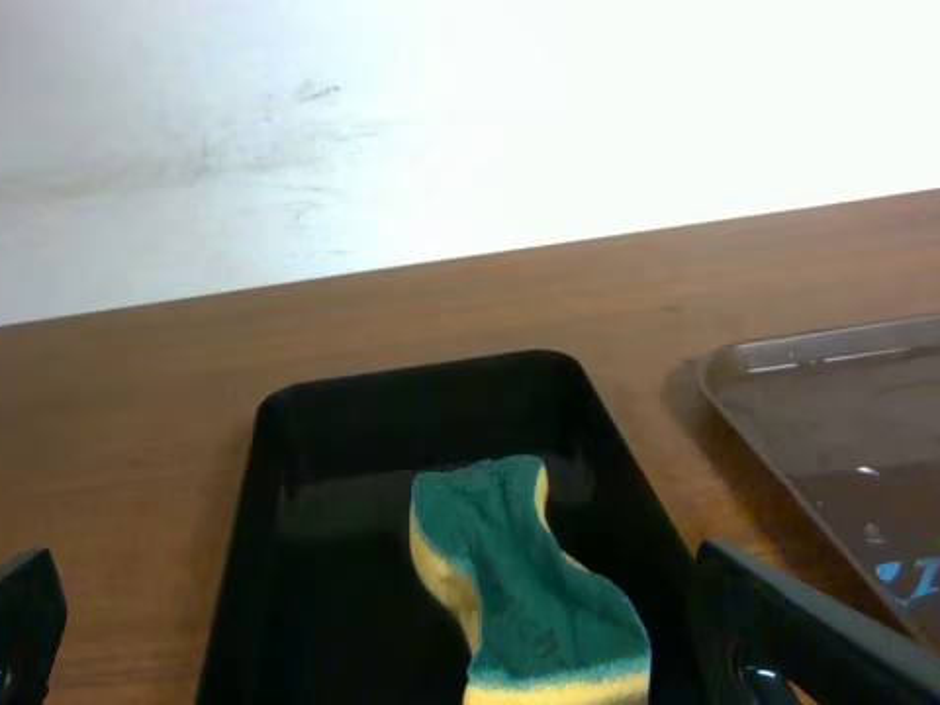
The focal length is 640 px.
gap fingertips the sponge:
0.17 m
